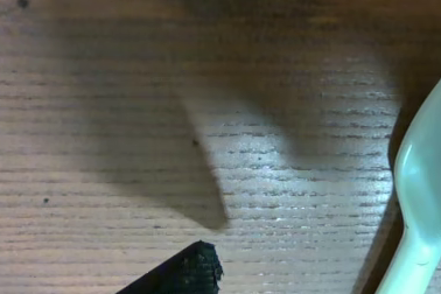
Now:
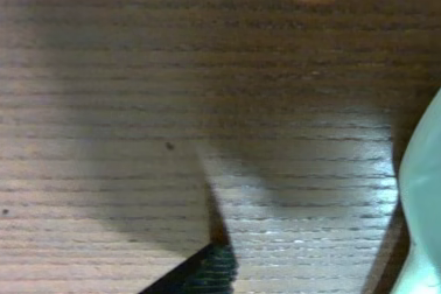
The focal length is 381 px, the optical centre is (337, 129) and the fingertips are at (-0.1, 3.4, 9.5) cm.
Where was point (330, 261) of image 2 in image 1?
[333, 245]
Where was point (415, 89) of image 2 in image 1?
[408, 95]
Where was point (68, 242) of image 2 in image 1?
[99, 228]
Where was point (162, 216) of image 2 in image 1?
[185, 205]
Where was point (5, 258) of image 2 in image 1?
[42, 243]
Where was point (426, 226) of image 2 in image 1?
[418, 214]
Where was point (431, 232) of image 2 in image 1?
[422, 219]
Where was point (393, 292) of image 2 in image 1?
[388, 273]
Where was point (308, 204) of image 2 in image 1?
[313, 194]
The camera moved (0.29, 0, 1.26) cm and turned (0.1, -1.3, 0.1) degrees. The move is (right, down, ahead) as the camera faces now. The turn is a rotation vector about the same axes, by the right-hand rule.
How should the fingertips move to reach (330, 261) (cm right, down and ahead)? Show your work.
In image 1: (333, 245)
Lens distortion: small
Corrected for the turn = (333, 245) rotated by (-0.1, 1.3, -0.1) degrees = (342, 246)
Parallax in y = 246 - 261 = -15 px
Pixels from centre = 246 - 129 = 117 px
Depth = (focal length * move down - pixels from centre * move ahead) / parallax = (381 * 0 - 117 * 1.26) / (-15) = (0 - 147.42) / (-15) = -147.42 / (-15) = 9.8 cm
Right of the camera = (x - centre x) * depth / focal length = (330 - 337) * 9.8 / 381 = -0.2 cm
Down from the camera = (y - centre y) * depth / focal length = (261 - 129) * 9.8 / 381 = 3.4 cm
Offset = (right, down, depth) - fingertips = (-0.2, 3.4, 9.8) - (-0.1, 3.4, 9.5) = (-0.1, 0.0, 0.3) cm
Between the fingers? yes
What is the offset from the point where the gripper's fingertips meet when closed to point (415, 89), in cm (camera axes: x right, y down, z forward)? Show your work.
In image 1: (408, 95)
Lens distortion: small
Corrected for the turn = (408, 95) rotated by (-0.1, 1.3, -0.1) degrees = (417, 95)
Parallax in y = 95 - 89 = 6 px, too small to triangulate
Depth ~ 7.5 cm
Right of the camera = (x - centre x) * depth / focal length = (415 - 337) * 7.5 / 381 = 1.5 cm
Down from the camera = (y - centre y) * depth / focal length = (89 - 129) * 7.5 / 381 = -0.8 cm
Offset = (right, down, depth) - fingertips = (1.5, -0.8, 7.5) - (-0.1, 3.4, 9.5) = (1.6, -4.2, -2.0) cm
Between the fingers? no
